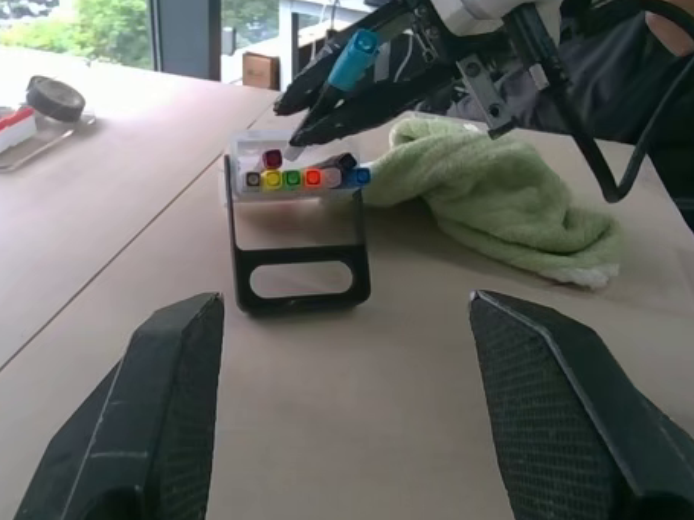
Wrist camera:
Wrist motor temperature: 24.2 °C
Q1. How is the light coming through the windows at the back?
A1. Bright, somewhat washed-out daylight

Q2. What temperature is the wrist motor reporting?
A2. 24.2 °C

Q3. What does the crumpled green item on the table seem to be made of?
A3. Soft, fluffy fabric, like terry cloth

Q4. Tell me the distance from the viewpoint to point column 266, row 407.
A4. 10.8in

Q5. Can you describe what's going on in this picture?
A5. Two dark gripper fingers reach over a light tabletop, facing a clear case of colourful markers with a black handle frame. Another robotic gripper holds a blue-capped marker above the case, and a crumpled green towel lies beside it. Windows with greenery outside are in the background.

